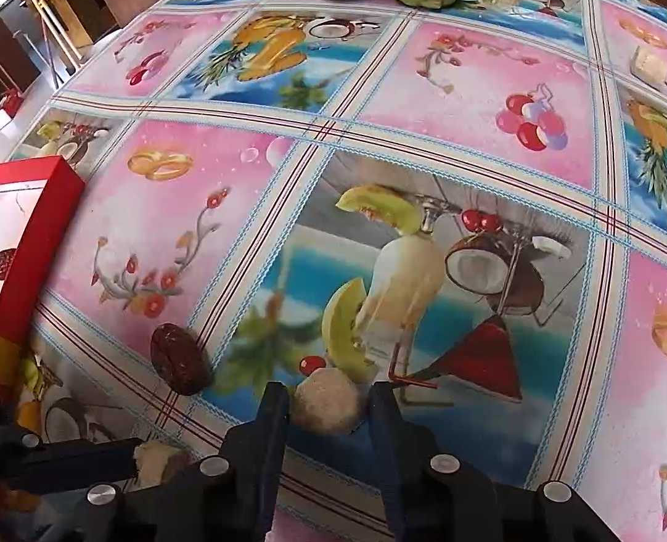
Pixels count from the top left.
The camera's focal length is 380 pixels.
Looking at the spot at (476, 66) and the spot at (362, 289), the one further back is the spot at (476, 66).
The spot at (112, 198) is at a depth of 19 centimetres.
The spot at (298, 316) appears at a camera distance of 14 centimetres.
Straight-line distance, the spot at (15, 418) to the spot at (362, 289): 20 centimetres.
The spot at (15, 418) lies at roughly 14 centimetres from the camera.
